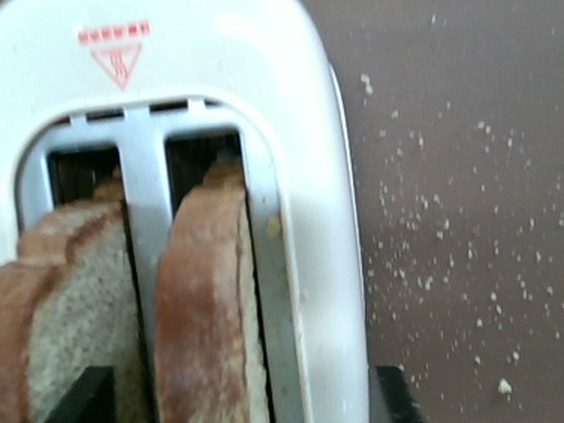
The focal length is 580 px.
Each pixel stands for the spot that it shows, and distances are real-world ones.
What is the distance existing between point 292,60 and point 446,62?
175mm

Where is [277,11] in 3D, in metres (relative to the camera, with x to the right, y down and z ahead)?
(-0.001, -0.065, 0.185)

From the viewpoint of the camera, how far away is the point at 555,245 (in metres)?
0.34

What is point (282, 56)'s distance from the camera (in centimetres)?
18.4

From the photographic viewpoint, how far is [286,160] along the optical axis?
185 mm

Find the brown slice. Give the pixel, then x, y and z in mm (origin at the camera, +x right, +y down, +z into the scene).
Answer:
(217, 343), at (-13, 27, 124)

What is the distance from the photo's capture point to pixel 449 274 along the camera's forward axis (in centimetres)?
34.5

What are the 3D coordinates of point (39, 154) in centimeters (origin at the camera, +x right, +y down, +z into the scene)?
(-8.2, -1.9, 19.4)

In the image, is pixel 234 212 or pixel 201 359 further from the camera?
pixel 234 212

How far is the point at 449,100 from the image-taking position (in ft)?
1.09

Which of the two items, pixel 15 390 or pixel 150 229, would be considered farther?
pixel 150 229

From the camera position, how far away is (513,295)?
13.49 inches

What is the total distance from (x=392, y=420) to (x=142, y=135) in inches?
4.61

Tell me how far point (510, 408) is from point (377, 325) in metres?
0.09

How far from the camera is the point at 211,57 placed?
0.18 m

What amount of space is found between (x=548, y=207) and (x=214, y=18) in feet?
0.79

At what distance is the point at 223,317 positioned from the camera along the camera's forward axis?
4.95 inches

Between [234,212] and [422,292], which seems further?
[422,292]
